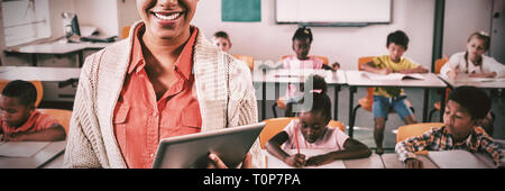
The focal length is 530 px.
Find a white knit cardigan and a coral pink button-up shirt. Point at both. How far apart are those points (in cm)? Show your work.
White knit cardigan: at (107, 88), depth ≈ 144.2 cm
Coral pink button-up shirt: at (153, 111), depth ≈ 142.1 cm
Offset across the image ≈ 14.3 cm
Depth offset = 144.2 − 142.1 = 2.1 cm
Straight-line distance = √(offset across the image² + depth offset²) = √(14.3² + 2.1²) = 14.5 cm
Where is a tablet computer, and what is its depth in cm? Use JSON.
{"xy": [205, 145], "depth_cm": 121.5}
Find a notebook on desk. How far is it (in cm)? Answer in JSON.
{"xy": [457, 160], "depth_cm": 172.9}
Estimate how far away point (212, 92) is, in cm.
145.1
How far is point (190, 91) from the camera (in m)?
1.449
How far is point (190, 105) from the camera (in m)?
1.437
